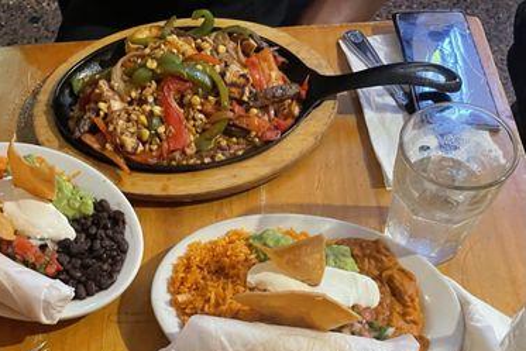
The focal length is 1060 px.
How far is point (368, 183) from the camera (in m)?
0.936
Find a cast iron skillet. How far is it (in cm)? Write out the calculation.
Pixel: (292, 71)
Opposite edges: (55, 110), (459, 76)
Size in pixels = sqrt((459 - 55)**2 + (110 - 76)**2) = 405 px
True size ~ 37.3 cm
Distance from the camera = focal length * true size / size in pixels = 1060 * 37.3 / 405 = 97.6 cm
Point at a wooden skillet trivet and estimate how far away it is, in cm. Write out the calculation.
Pixel: (199, 178)
Opposite edges: (38, 141), (329, 124)
Size in pixels = sqrt((329 - 38)**2 + (141 - 124)**2) = 291 px
True size ~ 25.8 cm
Distance from the camera = focal length * true size / size in pixels = 1060 * 25.8 / 291 = 94.0 cm
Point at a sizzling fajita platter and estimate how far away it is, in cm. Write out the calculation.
Pixel: (199, 103)
Opposite edges: (34, 120), (457, 82)
Size in pixels = sqrt((457 - 34)**2 + (120 - 82)**2) = 425 px
True size ~ 39.2 cm
Distance from the camera = focal length * true size / size in pixels = 1060 * 39.2 / 425 = 97.8 cm
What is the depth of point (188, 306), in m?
0.830
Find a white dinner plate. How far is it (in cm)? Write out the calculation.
Pixel: (422, 269)
Opposite edges: (171, 250), (461, 329)
Size in pixels = sqrt((461 - 171)**2 + (329 - 250)**2) = 301 px
True size ~ 23.4 cm
Distance from the camera = focal length * true size / size in pixels = 1060 * 23.4 / 301 = 82.4 cm
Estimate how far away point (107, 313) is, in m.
0.864
